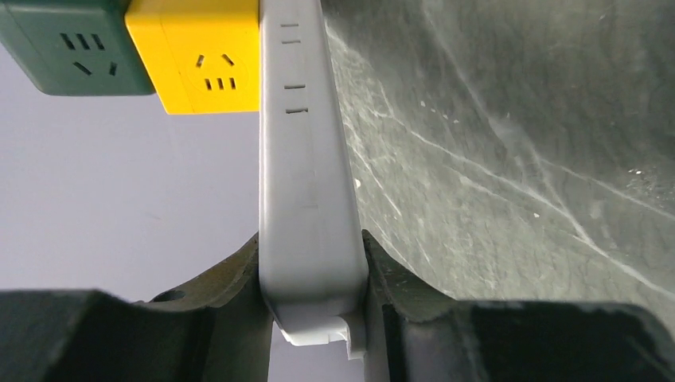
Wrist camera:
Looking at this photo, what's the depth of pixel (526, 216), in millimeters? Looks like 178 millimeters.
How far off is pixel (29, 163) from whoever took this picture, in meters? That's 0.441 meters.
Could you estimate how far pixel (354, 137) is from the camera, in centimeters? Its depth is about 31.9 centimeters.
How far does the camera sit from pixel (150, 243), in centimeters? Somewhere near 53.0 centimeters.
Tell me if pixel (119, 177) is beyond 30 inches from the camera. No
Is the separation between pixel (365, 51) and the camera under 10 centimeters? No
